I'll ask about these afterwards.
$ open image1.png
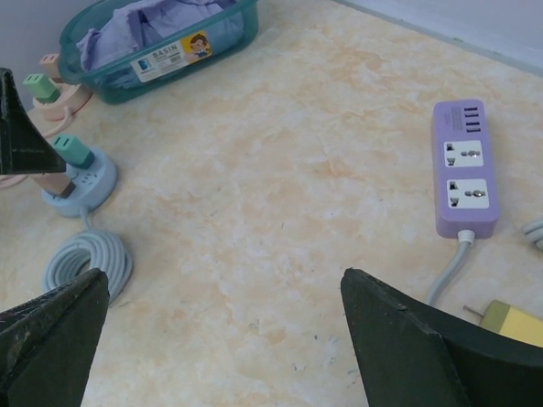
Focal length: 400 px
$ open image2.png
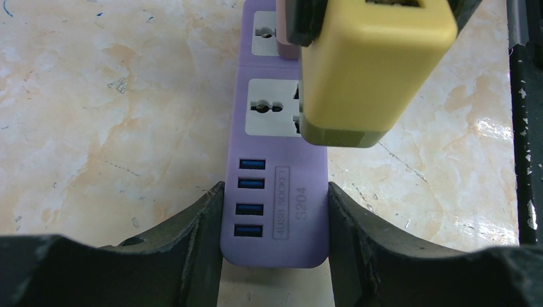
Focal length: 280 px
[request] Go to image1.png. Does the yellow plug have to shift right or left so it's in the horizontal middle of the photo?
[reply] left
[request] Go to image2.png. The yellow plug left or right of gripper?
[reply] right
